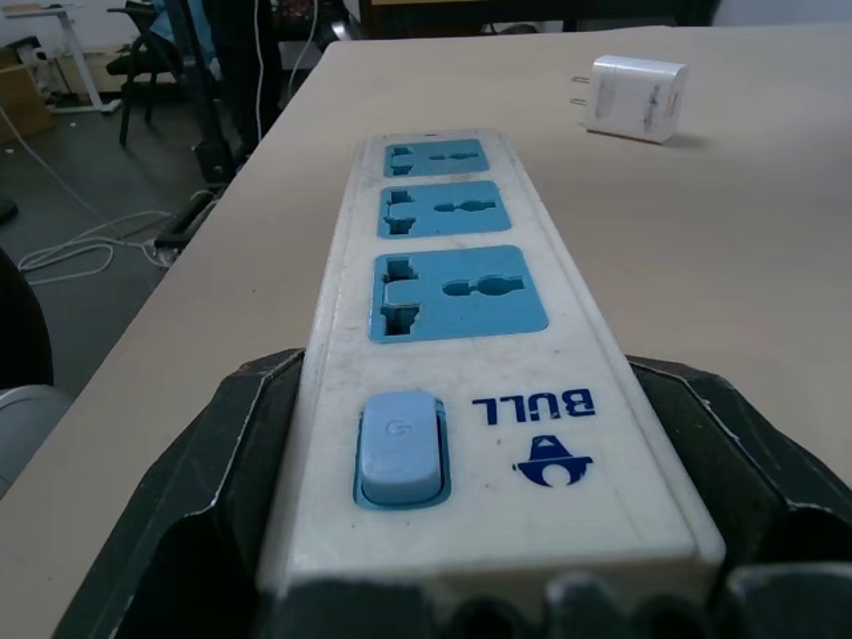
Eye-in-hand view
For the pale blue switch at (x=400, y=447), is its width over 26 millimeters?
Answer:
no
